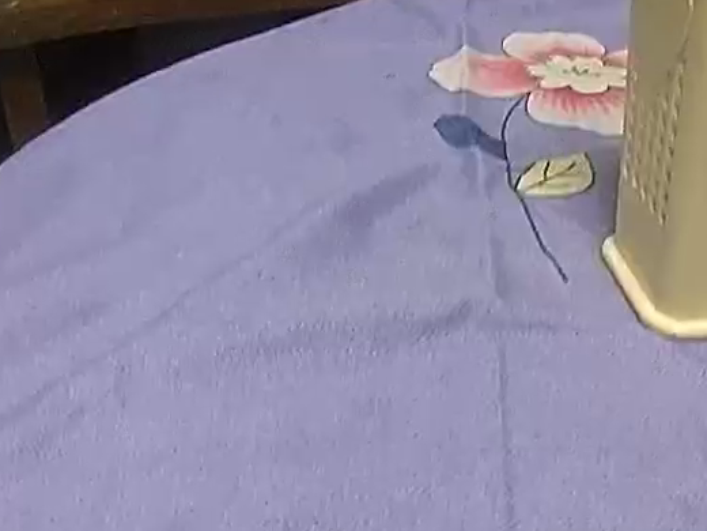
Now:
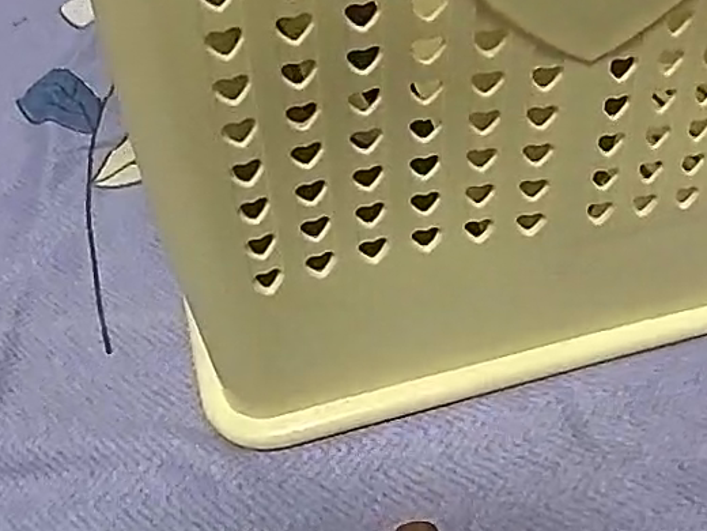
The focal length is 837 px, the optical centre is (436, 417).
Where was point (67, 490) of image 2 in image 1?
[561, 342]
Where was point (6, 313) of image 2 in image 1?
[480, 250]
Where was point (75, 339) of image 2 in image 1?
[540, 267]
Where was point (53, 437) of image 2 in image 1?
[542, 316]
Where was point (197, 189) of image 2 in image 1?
out of view
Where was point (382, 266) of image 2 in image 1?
out of view
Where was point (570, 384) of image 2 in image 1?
out of view
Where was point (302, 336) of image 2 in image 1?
out of view
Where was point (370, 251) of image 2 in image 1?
out of view
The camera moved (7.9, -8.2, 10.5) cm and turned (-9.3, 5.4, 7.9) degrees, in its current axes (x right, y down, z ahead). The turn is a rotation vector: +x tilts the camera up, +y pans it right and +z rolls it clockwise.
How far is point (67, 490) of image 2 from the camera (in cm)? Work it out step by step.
Match in image 1: (561, 342)
Lens distortion: too large to triangulate
Estimated depth ≈ 14.8 cm
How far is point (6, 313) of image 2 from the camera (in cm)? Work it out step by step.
Match in image 1: (480, 250)
Lens distortion: too large to triangulate
Estimated depth ≈ 17.8 cm
